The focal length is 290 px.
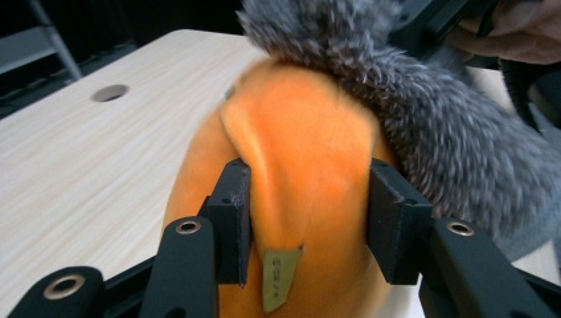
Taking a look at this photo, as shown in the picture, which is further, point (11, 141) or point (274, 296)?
point (11, 141)

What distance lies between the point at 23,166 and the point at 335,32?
0.369 metres

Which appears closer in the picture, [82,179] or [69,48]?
[82,179]

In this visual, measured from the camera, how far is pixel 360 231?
0.278ft

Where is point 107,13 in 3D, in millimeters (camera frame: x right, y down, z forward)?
(-1121, -943, 1848)

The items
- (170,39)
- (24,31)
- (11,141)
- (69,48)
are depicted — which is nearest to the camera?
(11,141)

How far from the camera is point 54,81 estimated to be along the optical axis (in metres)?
1.785

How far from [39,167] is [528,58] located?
0.439m

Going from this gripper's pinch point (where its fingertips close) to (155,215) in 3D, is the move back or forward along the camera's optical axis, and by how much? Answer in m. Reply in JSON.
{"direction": "forward", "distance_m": 0.139}

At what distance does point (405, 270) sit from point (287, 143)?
0.045 meters

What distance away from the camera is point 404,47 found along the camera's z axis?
108mm

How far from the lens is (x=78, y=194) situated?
276mm

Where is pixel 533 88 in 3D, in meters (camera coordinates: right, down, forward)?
(0.266, -0.075, 0.299)

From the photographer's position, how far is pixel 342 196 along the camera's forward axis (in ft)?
0.267

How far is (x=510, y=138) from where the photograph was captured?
0.098 m

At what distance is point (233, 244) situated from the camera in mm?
69

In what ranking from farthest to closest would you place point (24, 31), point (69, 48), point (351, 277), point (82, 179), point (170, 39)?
point (69, 48)
point (24, 31)
point (170, 39)
point (82, 179)
point (351, 277)

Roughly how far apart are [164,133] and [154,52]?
258 millimetres

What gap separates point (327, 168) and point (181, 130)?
291mm

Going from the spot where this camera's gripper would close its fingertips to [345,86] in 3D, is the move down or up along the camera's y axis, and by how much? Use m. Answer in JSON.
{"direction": "up", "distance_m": 0.035}

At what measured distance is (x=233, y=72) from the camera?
440 mm

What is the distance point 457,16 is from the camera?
0.110 m

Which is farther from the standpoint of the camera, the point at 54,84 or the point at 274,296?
the point at 54,84

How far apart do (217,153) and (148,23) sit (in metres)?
1.457

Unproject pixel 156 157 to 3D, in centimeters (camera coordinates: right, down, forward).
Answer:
(-13.3, -0.2, 30.8)

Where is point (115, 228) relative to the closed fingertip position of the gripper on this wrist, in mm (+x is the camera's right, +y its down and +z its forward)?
(-150, 52, 131)

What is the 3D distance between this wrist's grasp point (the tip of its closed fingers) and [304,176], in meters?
0.032
